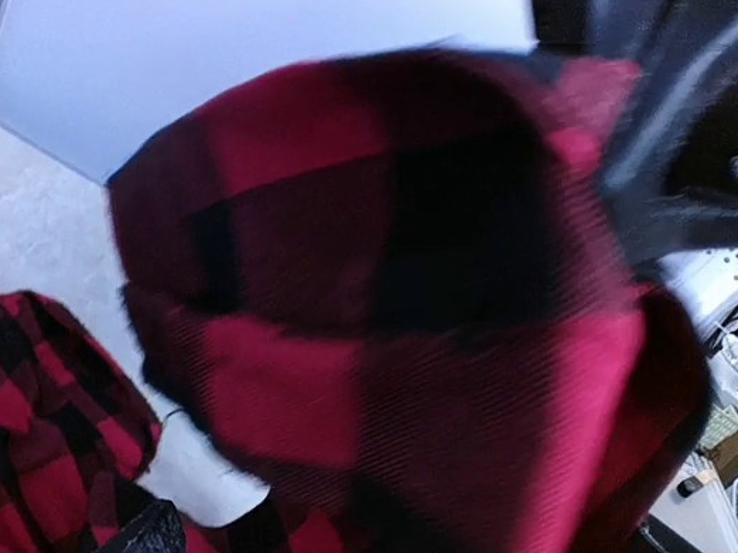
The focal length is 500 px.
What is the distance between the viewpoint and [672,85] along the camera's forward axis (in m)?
0.065

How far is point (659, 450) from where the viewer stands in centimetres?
7.7

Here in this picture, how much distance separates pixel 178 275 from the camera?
11.0cm

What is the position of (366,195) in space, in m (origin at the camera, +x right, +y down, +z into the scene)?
(0.000, -0.014, 0.084)

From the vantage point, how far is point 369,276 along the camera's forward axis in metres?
0.085

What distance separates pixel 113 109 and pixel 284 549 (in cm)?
51.4

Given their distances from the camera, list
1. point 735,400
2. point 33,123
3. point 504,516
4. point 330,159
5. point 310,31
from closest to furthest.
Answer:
point 504,516, point 330,159, point 310,31, point 33,123, point 735,400

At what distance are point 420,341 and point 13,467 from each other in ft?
0.815

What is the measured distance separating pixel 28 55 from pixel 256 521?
0.616 m

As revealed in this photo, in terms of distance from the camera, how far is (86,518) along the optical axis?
0.205 metres

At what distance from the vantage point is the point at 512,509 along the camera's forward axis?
6.1 centimetres

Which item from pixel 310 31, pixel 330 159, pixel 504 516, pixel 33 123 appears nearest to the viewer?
pixel 504 516

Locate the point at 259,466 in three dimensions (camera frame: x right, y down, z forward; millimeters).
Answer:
(-23, 40, 98)

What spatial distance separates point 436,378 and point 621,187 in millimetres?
38

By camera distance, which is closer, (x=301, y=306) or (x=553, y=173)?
(x=553, y=173)

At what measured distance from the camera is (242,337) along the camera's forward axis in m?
0.094

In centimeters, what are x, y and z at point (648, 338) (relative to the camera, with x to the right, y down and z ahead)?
(4.5, 1.0, 7.2)

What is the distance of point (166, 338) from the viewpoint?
4.25 inches

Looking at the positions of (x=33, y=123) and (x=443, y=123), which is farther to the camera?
(x=33, y=123)

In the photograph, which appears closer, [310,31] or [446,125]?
[446,125]

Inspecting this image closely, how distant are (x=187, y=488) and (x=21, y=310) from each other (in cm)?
16.9

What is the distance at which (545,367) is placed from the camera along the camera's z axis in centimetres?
6.1

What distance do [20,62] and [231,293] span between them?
2.144ft
